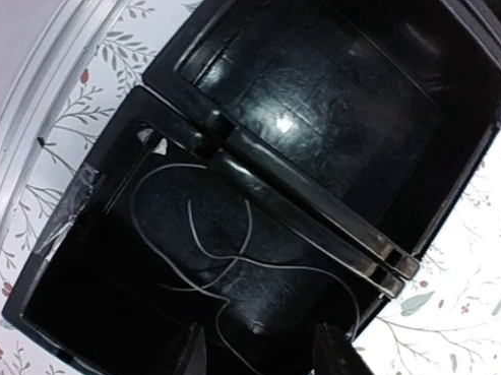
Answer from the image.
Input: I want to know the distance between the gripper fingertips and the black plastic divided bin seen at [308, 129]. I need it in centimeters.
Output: 13.5 cm
